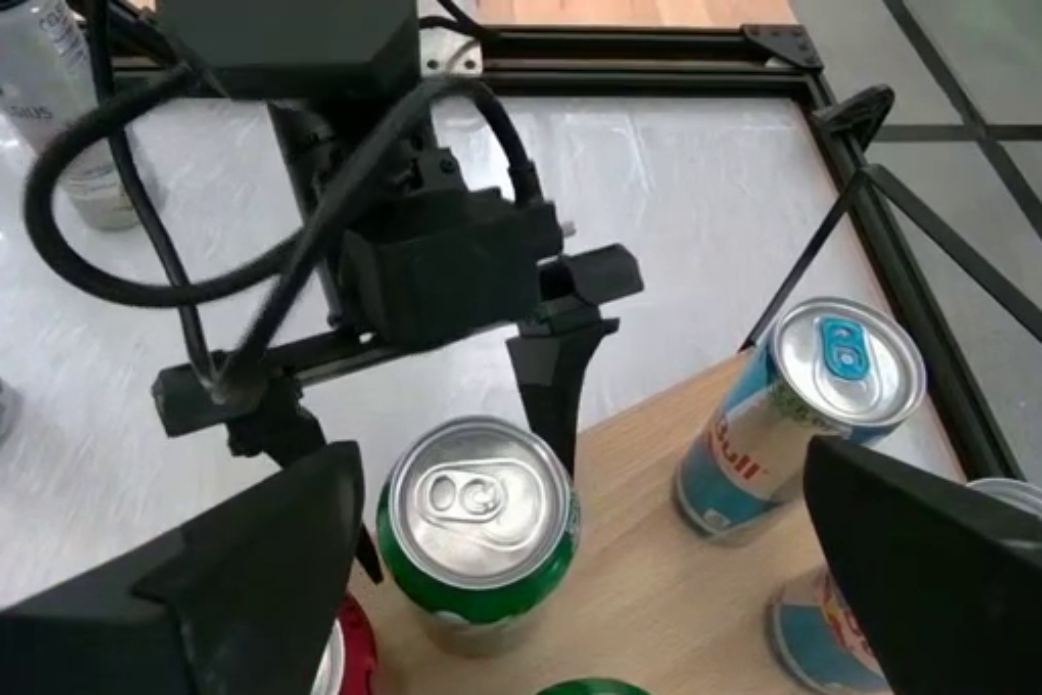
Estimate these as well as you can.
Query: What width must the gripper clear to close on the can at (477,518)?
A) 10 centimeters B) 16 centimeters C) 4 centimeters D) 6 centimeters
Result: D) 6 centimeters
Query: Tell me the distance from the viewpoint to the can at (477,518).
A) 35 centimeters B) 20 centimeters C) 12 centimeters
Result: B) 20 centimeters
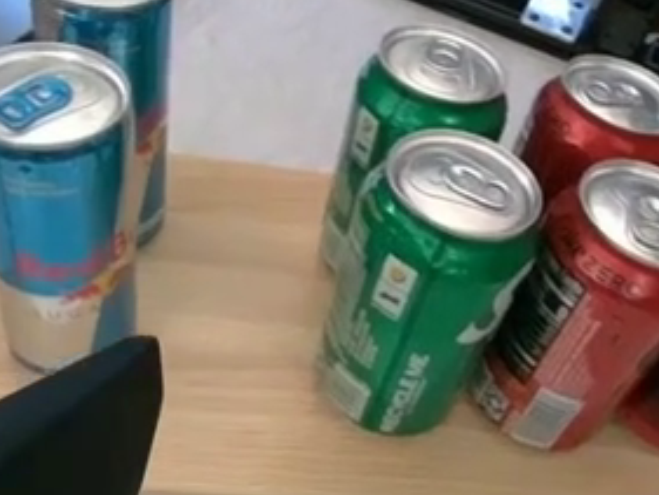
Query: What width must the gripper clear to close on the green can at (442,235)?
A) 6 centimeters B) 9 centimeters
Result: A) 6 centimeters
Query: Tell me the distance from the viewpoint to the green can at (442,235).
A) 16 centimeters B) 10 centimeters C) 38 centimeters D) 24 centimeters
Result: D) 24 centimeters
